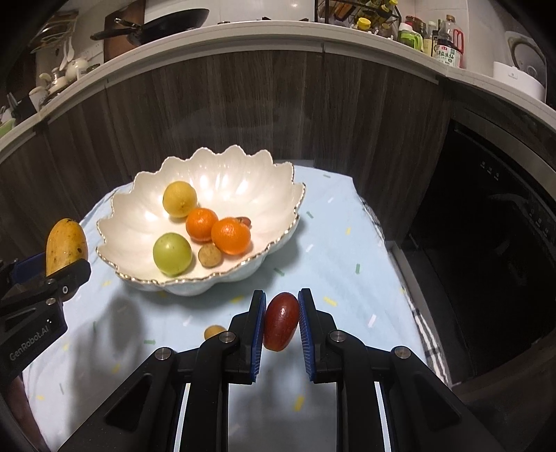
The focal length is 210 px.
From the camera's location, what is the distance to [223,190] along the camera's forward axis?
0.34 meters

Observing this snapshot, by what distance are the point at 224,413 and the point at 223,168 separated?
1.162ft

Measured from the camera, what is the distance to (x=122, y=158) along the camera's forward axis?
0.49 metres

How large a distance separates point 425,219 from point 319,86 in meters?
0.54

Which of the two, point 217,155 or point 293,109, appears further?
point 293,109

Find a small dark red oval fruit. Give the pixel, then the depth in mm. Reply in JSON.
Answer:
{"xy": [281, 322], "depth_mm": 106}

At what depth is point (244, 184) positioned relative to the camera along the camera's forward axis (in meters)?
0.34

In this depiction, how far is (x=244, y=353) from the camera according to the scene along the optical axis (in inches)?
2.84

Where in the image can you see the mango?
(66, 245)

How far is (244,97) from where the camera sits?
427mm

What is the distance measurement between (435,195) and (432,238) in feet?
0.46

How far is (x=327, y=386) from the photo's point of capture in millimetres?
151

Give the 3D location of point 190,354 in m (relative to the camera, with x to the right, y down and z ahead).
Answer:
(-0.035, 0.044, 0.069)

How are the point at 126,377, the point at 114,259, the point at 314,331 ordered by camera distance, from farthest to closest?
1. the point at 114,259
2. the point at 126,377
3. the point at 314,331

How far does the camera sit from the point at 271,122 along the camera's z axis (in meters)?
0.48

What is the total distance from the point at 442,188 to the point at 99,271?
829 millimetres

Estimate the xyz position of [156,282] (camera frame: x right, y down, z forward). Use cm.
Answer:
(-10.8, 3.7, 16.2)

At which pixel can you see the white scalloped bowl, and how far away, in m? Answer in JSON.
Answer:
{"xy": [132, 209], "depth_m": 0.273}

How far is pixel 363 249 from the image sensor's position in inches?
10.19

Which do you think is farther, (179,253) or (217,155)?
(217,155)
